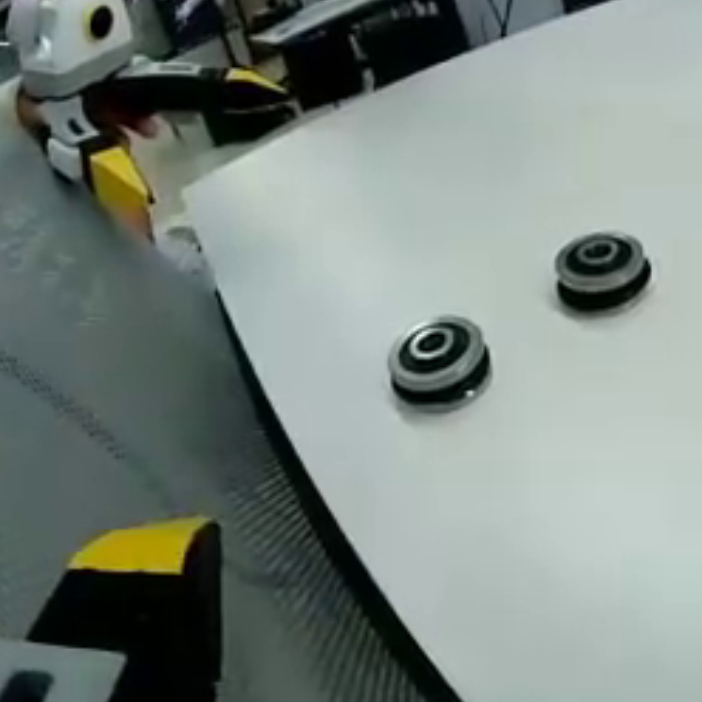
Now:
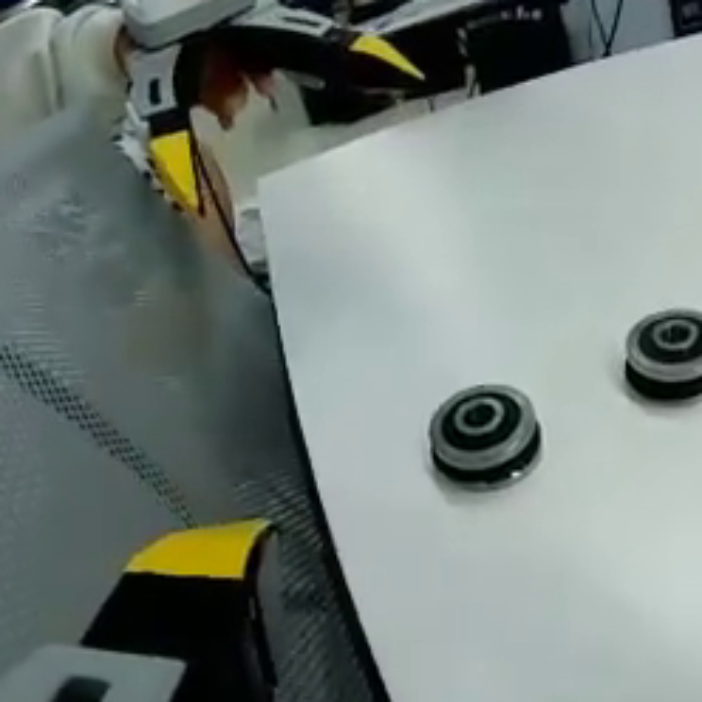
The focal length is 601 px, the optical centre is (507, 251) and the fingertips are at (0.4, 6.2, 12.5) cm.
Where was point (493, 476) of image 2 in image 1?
[448, 396]
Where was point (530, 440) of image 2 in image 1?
[480, 360]
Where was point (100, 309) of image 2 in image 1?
[60, 305]
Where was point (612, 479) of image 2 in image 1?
[558, 388]
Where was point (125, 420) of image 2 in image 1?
[96, 404]
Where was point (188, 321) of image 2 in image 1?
[139, 314]
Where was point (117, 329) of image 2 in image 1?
[77, 322]
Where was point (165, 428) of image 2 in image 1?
[134, 407]
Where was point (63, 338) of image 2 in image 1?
[30, 330]
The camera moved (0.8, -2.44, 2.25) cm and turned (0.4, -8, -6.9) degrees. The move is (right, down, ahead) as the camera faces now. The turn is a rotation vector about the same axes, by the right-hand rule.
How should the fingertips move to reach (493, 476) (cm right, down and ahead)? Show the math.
Match in image 1: (448, 396)
Lens distortion: too large to triangulate
Estimated depth ≈ 20.8 cm
Right of the camera ≈ -0.5 cm
Down from the camera ≈ 8.2 cm
Offset = (right, down, depth) - fingertips = (-0.5, 8.2, 20.8) - (0.4, 6.2, 12.5) = (-0.9, 2.0, 8.3) cm
Is that point where the fingertips would close? no
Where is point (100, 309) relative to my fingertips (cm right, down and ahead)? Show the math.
Match in image 1: (60, 305)
Lens distortion: too large to triangulate
Estimated depth ≈ 22.2 cm
Right of the camera ≈ -18.1 cm
Down from the camera ≈ 2.6 cm
Offset = (right, down, depth) - fingertips = (-18.1, 2.6, 22.2) - (0.4, 6.2, 12.5) = (-18.5, -3.6, 9.7) cm
Is that point where the fingertips would close? no
